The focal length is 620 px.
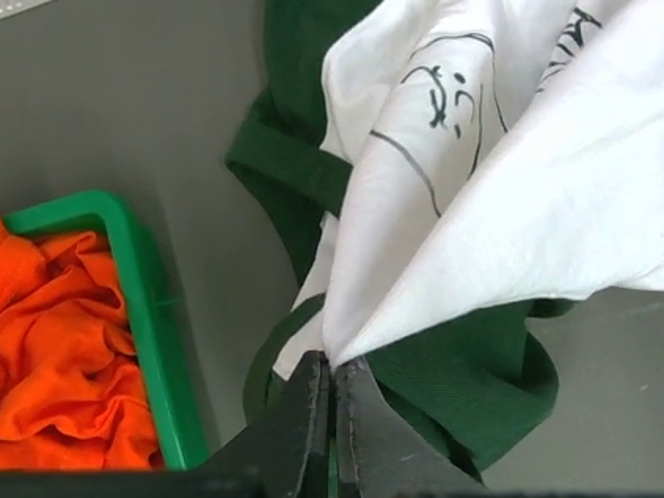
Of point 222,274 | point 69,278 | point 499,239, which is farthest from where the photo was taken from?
point 222,274

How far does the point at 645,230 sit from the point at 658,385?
14.1 centimetres

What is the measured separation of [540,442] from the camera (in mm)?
331

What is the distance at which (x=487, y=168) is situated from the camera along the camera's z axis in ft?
0.576

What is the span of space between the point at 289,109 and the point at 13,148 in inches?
7.04

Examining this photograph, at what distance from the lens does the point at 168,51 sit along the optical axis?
1.197 ft

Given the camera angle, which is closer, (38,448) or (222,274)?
(38,448)

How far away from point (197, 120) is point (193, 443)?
0.603 feet

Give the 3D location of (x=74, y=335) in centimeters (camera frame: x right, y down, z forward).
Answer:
(-11.9, 4.0, 28.0)

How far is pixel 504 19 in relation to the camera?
0.929 feet

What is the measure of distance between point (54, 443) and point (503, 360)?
216mm

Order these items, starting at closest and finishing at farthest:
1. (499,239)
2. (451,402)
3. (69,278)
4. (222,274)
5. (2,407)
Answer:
(499,239)
(451,402)
(2,407)
(69,278)
(222,274)

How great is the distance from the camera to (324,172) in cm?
32.5

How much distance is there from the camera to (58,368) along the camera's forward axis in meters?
0.275

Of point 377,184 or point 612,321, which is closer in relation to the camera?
point 377,184

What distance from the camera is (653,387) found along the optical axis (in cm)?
32.3

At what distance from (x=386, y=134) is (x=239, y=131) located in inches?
7.05

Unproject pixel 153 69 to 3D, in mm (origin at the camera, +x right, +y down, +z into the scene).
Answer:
(-105, -105, 366)

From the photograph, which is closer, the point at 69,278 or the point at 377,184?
the point at 377,184

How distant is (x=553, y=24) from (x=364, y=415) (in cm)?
25.8

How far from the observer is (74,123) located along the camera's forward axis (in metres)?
0.373

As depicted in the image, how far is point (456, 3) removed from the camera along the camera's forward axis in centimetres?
28.2

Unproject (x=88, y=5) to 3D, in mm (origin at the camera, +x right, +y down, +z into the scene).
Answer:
(-146, -145, 373)
